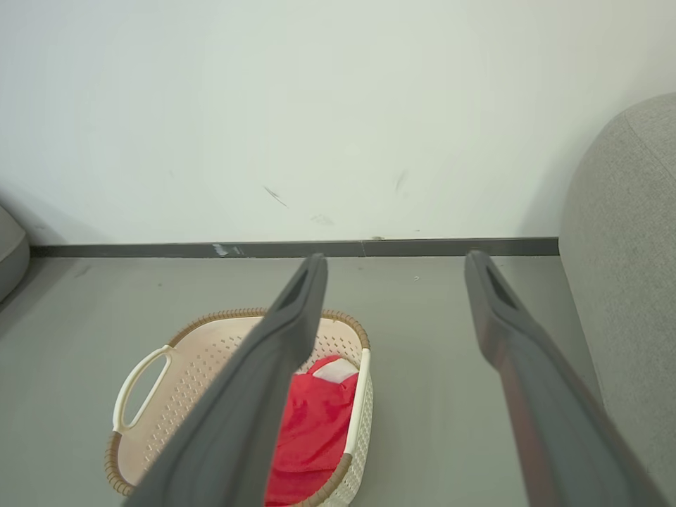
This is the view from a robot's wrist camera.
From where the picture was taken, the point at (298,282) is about 10 cm away.
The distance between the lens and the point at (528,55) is 41 cm.
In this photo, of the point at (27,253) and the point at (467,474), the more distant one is the point at (27,253).
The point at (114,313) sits 81 cm from the camera.
